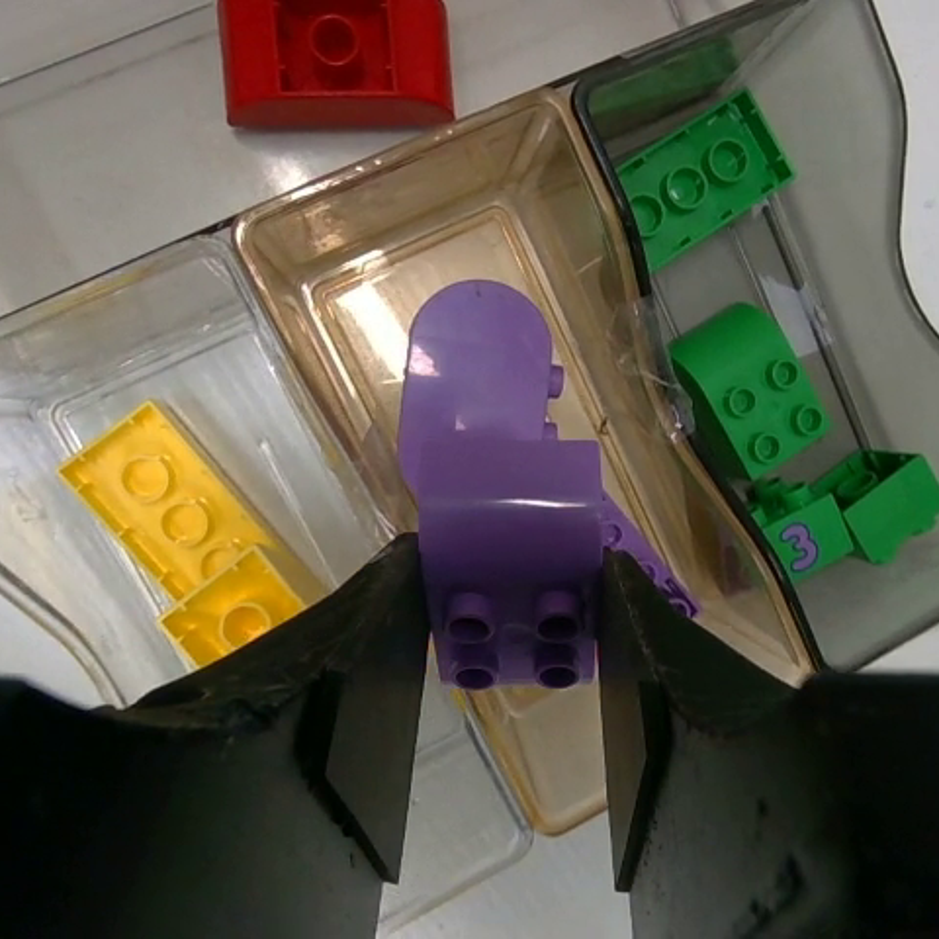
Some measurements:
Hooking the red lego seen at (x=306, y=63) and towing it leftward across the picture would take it which way, away from the centre or toward the centre?

Away from the centre

Is the green brick seen at (x=720, y=165)'s center x pixel coordinate less than the red lego seen at (x=306, y=63)'s?

No

If this photo were flipped left to right, which half would the green brick seen at (x=720, y=165) appear in, left or right?

Left

